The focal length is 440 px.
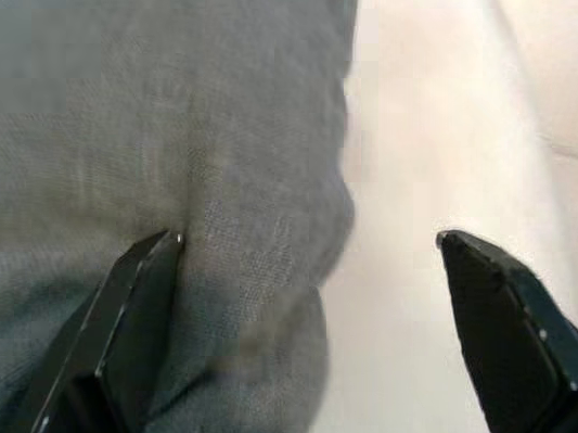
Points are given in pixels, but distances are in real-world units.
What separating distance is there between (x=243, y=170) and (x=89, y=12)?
0.064 m

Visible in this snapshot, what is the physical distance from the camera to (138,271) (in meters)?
0.084

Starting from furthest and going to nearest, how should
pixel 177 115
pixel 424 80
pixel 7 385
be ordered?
1. pixel 424 80
2. pixel 177 115
3. pixel 7 385

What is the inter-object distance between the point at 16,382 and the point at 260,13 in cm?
11.4

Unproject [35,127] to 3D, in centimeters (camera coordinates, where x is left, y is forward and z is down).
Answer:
(6.4, 10.8, -2.2)

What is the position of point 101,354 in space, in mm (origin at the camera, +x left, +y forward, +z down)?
(29, 69, 21)

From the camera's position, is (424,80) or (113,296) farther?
(424,80)

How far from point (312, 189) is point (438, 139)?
19.0cm

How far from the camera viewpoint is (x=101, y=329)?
0.236 ft

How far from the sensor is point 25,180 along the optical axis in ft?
0.337

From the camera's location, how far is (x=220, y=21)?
12.5cm

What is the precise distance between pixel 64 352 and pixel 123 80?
0.239 ft

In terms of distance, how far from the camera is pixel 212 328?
0.096 metres

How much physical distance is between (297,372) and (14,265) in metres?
0.067

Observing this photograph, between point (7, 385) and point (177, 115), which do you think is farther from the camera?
point (177, 115)

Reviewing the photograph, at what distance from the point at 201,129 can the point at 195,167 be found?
0.43 inches

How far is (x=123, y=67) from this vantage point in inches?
4.51

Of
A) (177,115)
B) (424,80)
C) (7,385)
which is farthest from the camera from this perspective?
(424,80)

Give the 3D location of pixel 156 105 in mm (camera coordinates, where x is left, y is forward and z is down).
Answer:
(34, 112, -28)

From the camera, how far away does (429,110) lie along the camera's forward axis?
28.9 cm

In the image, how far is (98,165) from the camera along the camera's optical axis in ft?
0.349

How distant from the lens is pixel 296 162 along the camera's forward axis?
0.116m
